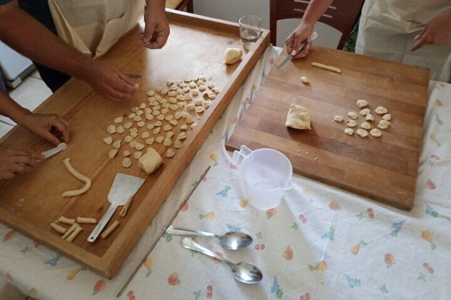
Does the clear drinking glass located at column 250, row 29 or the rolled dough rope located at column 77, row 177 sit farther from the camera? clear drinking glass
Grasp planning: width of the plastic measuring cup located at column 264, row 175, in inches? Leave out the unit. 4.6
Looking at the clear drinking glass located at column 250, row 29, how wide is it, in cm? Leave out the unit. 6.4
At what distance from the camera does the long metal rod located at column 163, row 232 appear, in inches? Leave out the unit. 37.2
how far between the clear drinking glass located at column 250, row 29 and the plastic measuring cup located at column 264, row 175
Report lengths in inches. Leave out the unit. 21.6
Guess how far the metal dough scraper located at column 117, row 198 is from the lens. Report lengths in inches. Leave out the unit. 38.6
